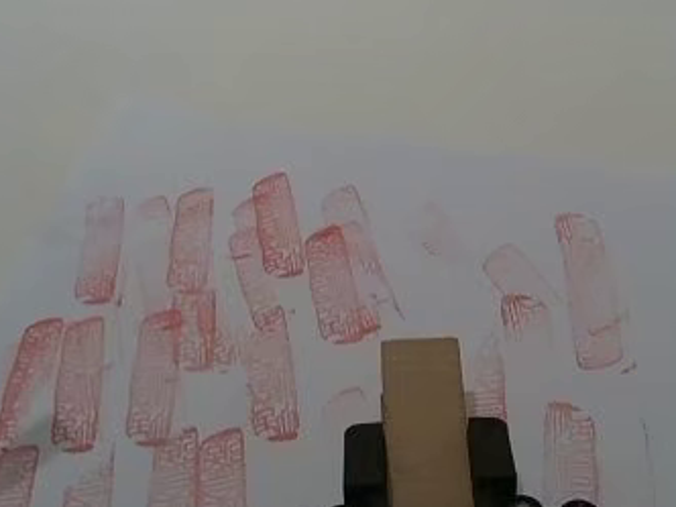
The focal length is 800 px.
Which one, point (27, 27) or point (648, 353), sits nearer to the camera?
point (648, 353)

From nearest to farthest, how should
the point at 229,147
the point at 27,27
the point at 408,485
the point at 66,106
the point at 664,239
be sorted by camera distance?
the point at 408,485 → the point at 664,239 → the point at 229,147 → the point at 66,106 → the point at 27,27

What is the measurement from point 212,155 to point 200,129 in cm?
1.2

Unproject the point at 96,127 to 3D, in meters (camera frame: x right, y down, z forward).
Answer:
(-0.074, -0.039, 0.255)

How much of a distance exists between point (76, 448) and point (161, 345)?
0.105 feet

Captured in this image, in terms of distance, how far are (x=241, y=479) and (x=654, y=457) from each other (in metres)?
0.093

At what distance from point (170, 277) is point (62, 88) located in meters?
0.087

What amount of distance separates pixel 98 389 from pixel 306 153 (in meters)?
0.085

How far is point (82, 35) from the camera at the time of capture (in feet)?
0.914

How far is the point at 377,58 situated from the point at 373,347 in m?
0.096

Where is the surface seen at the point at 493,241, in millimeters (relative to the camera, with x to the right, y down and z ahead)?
(40, -3, 205)

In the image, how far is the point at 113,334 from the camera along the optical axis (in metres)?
0.216

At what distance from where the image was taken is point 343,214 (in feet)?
0.719

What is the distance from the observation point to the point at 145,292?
22.1 centimetres

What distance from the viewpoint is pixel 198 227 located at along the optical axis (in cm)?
22.7

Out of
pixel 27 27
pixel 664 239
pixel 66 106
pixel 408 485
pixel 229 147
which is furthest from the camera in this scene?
pixel 27 27

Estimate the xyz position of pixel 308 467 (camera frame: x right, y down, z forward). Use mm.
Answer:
(-7, 49, 186)

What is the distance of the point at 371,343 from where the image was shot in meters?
0.199

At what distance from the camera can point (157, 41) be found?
0.269 meters

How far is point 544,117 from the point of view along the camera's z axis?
0.222 m

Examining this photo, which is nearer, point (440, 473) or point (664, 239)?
point (440, 473)

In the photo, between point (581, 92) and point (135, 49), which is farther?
point (135, 49)

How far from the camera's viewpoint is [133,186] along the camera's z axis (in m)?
0.240
